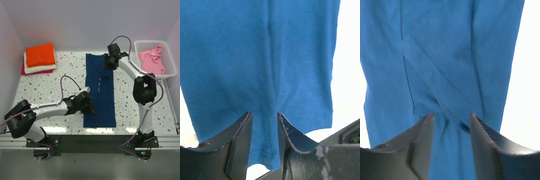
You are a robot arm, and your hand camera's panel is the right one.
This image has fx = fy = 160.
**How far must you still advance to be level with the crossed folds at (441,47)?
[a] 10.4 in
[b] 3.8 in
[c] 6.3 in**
b

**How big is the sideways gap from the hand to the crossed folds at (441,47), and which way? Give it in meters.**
0.013 m left

